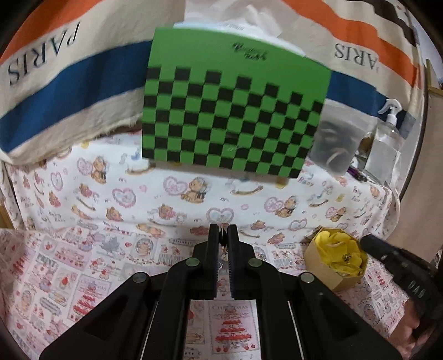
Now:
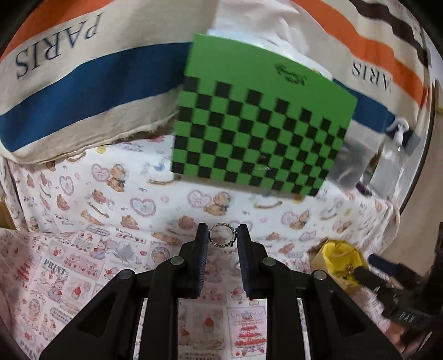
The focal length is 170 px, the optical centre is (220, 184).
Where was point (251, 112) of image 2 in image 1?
[212, 92]
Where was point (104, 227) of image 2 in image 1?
[93, 221]
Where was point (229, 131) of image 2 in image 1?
[192, 113]
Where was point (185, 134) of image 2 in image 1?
[152, 121]
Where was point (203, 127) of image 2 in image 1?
[168, 113]
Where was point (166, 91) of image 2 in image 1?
[141, 86]
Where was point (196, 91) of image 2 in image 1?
[158, 79]
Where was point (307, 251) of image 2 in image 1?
[300, 241]
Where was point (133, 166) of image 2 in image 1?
[112, 157]
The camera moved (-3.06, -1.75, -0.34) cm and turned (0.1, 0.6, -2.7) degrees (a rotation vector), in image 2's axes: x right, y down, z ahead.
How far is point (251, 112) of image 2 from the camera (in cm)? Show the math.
In image 1: (212, 92)
Lens distortion: too large to triangulate
Depth ~ 13.3 cm
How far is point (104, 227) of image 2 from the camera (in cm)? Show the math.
In image 1: (93, 221)
Lens distortion: too large to triangulate
Depth ~ 22.4 cm
